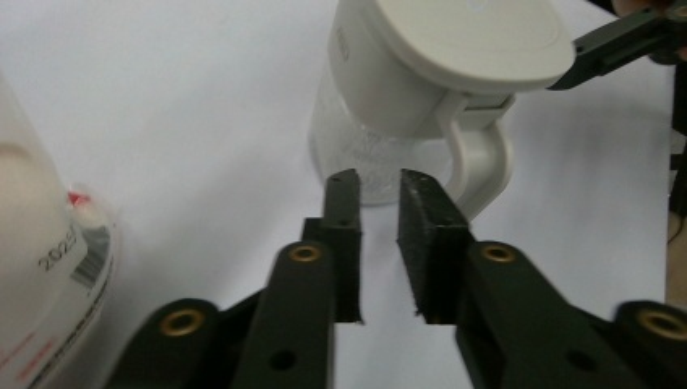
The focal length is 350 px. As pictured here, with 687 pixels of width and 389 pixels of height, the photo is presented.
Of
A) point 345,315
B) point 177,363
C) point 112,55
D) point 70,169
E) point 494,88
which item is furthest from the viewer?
point 112,55

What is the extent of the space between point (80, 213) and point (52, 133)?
0.333ft

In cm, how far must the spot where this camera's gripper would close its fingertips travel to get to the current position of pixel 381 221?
9.5

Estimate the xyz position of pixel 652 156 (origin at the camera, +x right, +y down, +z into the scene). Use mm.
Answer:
(252, -31, 285)

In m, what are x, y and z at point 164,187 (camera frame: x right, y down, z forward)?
(-0.095, -0.004, 0.186)

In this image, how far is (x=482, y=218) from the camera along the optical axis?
0.22 metres

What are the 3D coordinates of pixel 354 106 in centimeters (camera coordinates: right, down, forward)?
(0.4, -3.6, 14.2)

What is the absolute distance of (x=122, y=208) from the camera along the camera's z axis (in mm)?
176

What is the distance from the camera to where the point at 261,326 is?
5.5 cm

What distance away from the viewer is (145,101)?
207mm

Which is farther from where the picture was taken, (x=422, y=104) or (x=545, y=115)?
(x=545, y=115)

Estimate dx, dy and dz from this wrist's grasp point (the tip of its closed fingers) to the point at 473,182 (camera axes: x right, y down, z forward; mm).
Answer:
(38, -6, 17)

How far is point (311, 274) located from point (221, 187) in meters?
0.14

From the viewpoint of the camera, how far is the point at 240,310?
0.228 ft

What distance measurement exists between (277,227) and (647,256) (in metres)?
0.25

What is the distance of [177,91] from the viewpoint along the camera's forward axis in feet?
0.71

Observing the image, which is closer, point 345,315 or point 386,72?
point 345,315

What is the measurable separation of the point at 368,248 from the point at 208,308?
14.0 centimetres

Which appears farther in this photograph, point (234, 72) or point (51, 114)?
point (234, 72)

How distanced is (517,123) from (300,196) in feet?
0.59

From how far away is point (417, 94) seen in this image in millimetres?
121

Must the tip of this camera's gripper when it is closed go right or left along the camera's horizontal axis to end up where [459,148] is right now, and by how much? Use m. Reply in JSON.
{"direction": "right", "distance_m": 0.030}

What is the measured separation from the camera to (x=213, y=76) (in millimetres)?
226

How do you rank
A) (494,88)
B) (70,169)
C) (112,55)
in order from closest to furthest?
(494,88) < (70,169) < (112,55)

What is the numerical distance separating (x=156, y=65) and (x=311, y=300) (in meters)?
0.22

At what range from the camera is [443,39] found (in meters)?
0.11

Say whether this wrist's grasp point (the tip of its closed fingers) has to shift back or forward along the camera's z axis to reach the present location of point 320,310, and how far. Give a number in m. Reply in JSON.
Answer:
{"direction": "back", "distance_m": 0.053}
